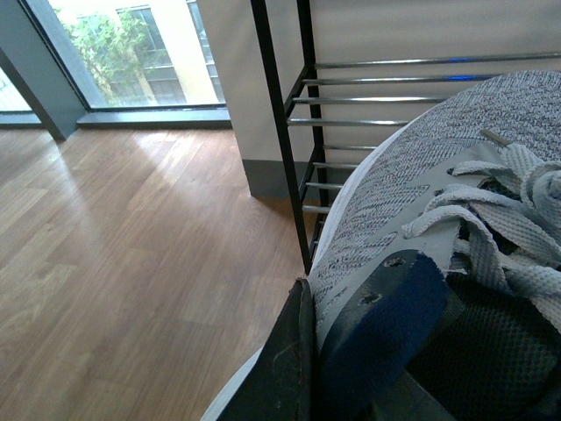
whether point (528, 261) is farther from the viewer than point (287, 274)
Nope.
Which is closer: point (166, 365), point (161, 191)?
Point (166, 365).
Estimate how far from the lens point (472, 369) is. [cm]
Approx. 8.5 centimeters.
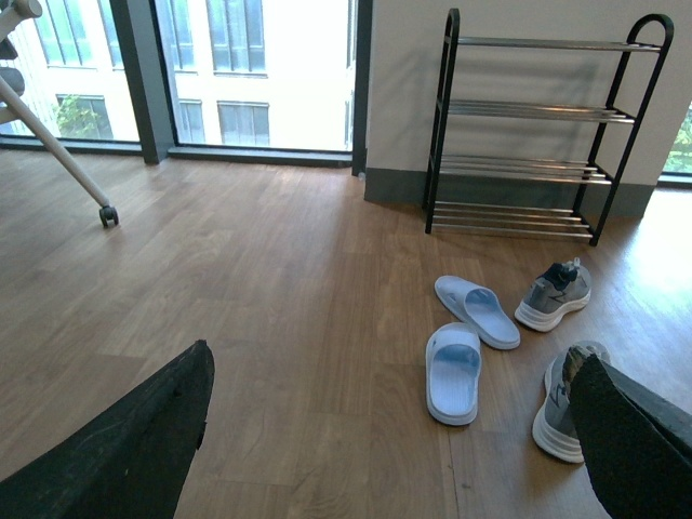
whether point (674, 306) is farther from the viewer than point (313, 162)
Nope.
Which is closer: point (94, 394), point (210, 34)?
Point (94, 394).
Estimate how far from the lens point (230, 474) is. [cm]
Approx. 63.1 centimeters.
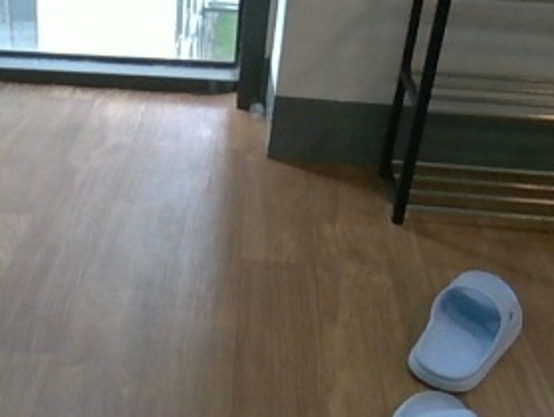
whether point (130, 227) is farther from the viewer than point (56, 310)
Yep.
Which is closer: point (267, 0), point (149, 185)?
Point (149, 185).
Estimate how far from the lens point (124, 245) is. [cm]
Approx. 113.4 centimeters.
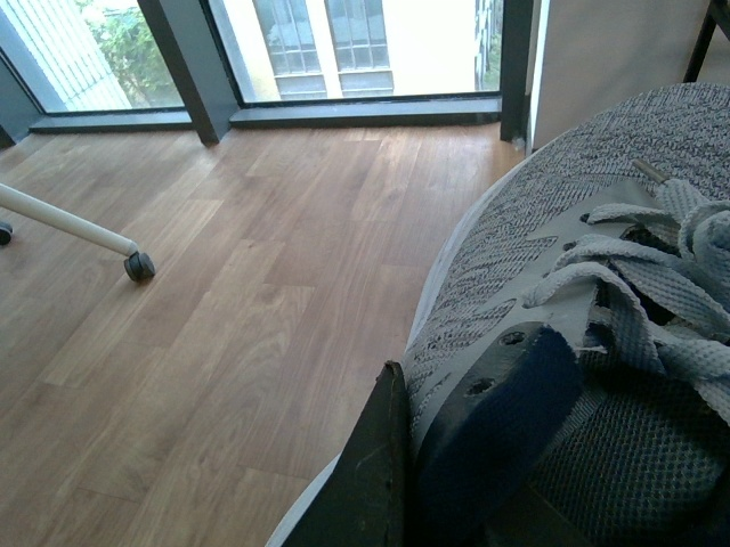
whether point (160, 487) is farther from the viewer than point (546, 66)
Nope.
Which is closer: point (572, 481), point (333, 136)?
Point (572, 481).
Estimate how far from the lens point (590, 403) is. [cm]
Approx. 8.7 centimeters.
